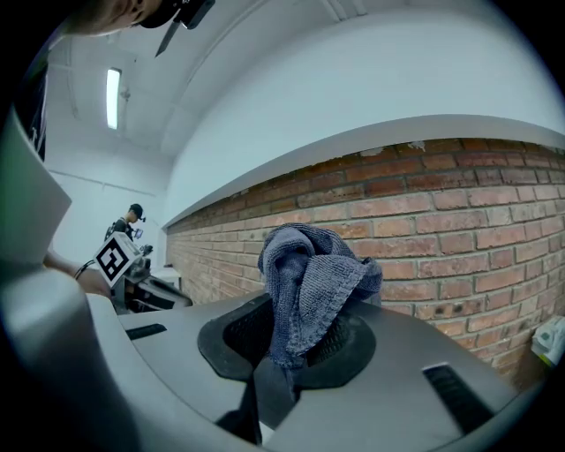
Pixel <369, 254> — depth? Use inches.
The distance between the lens and pixel <369, 254> is 13.3 in.
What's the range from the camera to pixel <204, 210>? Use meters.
The depth of pixel <204, 210> is 1.028 m.
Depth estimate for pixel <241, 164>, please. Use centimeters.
From the viewpoint of this photo, pixel <241, 164> is 51.5 cm away.
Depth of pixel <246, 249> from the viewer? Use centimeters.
Pixel <246, 249> lies at roughly 62.7 cm from the camera.
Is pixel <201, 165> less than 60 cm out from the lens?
No.
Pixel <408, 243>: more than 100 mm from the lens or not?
Yes.
